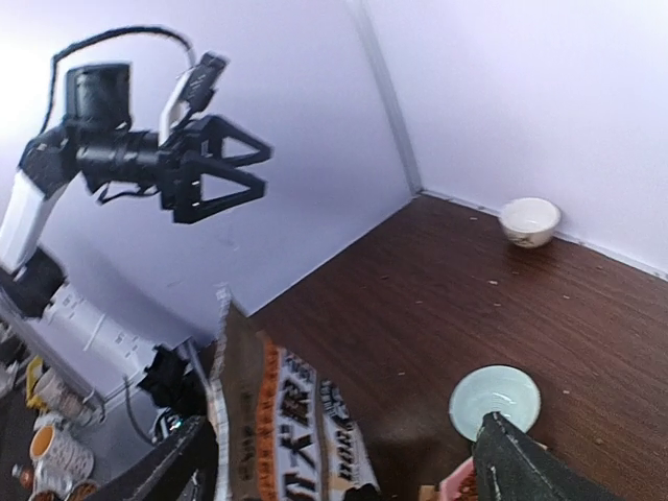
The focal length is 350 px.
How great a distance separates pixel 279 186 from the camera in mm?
784

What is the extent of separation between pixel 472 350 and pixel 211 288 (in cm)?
56.7

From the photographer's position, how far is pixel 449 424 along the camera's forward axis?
42.6cm

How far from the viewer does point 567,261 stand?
0.565 metres

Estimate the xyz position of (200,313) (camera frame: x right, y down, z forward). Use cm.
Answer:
(-32.2, 15.2, 77.4)

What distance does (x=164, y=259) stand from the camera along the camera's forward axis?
69.3 cm

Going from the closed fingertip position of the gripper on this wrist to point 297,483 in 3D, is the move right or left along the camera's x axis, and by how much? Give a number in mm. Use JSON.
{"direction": "left", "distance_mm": 32}

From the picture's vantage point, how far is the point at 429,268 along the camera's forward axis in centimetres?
69.5

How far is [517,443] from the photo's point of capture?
0.070 meters

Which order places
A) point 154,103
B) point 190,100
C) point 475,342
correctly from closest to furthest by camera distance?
point 190,100 < point 475,342 < point 154,103

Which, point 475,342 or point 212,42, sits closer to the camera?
point 475,342

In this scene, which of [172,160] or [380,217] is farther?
[380,217]

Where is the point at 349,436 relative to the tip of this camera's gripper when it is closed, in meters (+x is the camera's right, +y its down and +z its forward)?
(0.009, 0.140, 0.238)

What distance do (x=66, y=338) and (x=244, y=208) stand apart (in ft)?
1.667

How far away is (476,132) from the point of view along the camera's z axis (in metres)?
0.698

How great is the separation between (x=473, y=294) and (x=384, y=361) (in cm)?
19.9

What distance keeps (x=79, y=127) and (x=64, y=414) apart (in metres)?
0.716

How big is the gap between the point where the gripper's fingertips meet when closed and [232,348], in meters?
0.181

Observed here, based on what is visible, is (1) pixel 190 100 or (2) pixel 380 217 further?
(2) pixel 380 217

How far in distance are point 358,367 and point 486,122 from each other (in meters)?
0.542

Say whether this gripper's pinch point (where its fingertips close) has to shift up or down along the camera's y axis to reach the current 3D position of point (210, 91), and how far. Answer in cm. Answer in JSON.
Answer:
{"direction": "up", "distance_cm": 19.9}

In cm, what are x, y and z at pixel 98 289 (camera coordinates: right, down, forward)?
(-51.0, 8.8, 62.9)

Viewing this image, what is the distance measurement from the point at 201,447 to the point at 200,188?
9.72 inches

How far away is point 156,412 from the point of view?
609 mm

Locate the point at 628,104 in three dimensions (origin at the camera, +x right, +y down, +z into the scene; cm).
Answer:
(44.5, -22.0, 38.6)

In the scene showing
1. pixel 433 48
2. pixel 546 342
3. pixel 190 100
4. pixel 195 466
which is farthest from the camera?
pixel 433 48

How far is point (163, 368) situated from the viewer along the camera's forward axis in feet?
1.677
